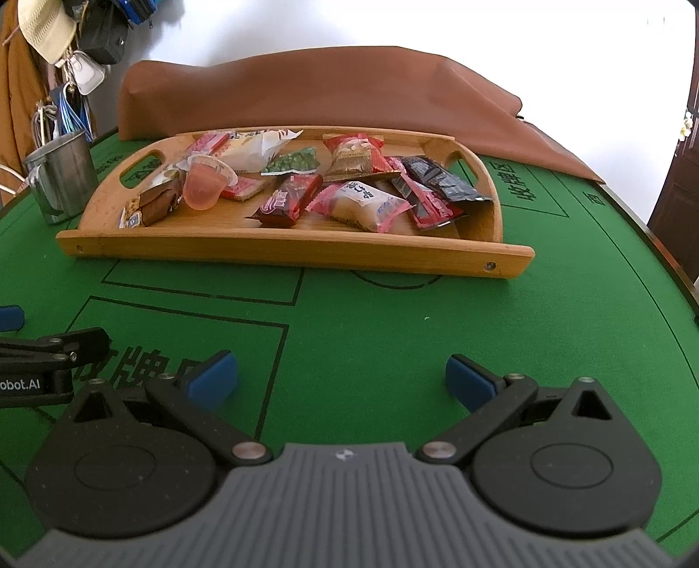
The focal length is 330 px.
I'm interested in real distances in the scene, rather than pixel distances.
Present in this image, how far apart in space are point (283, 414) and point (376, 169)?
210 millimetres

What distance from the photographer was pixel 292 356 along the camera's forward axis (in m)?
0.165

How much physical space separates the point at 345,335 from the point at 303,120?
358 millimetres

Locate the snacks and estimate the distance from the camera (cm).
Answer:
(305, 183), 25.6 cm

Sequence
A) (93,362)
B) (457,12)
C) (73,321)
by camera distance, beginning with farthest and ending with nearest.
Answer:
(457,12) > (73,321) > (93,362)

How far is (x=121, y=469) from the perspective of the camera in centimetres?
4.3

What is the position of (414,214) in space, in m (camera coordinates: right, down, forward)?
(0.051, -0.050, 0.235)

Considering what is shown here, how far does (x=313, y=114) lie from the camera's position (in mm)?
420

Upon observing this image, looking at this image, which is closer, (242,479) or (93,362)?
(242,479)

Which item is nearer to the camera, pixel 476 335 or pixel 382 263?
pixel 476 335

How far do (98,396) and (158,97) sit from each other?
0.533 m

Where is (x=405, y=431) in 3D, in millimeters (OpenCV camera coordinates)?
(27, 68, 135)

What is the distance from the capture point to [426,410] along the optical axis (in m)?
0.143

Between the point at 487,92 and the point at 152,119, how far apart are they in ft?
2.053

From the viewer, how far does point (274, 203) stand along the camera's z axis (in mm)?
229

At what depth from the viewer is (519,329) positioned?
0.593 feet

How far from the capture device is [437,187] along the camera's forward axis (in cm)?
24.1

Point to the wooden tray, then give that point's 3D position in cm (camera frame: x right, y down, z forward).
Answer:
(283, 248), at (-3.9, -2.0, 20.1)

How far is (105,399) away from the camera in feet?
0.219
